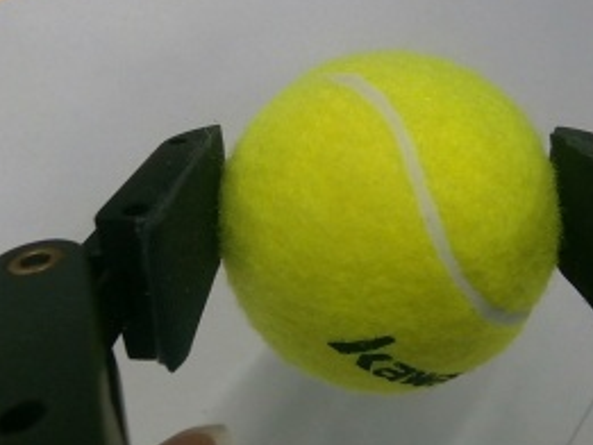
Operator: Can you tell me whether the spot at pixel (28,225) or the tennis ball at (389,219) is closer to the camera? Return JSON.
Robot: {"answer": "tennis ball at (389,219)"}
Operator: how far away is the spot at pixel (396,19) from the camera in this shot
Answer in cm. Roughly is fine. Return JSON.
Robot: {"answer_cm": 23}
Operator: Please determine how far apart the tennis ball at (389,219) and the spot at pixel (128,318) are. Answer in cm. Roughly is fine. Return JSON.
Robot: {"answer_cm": 4}
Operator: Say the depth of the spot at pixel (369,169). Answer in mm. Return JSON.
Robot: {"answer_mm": 64}
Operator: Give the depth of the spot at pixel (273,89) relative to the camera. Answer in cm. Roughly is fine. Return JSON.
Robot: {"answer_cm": 22}
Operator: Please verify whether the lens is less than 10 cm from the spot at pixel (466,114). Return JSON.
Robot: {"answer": true}
